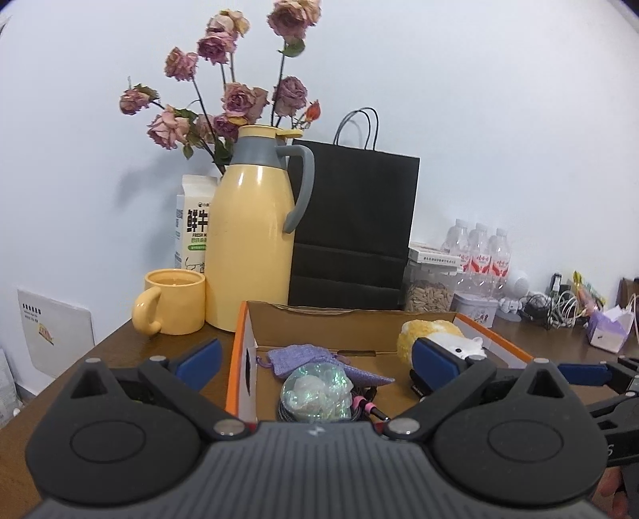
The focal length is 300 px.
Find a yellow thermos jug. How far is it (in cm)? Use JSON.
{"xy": [254, 211], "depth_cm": 40.3}
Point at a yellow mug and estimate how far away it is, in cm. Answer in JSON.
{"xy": [169, 307], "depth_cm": 37.6}
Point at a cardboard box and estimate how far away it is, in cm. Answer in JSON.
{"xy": [364, 335], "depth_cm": 41.2}
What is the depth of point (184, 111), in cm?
46.2
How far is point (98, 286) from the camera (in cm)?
67.5
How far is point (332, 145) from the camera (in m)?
0.54
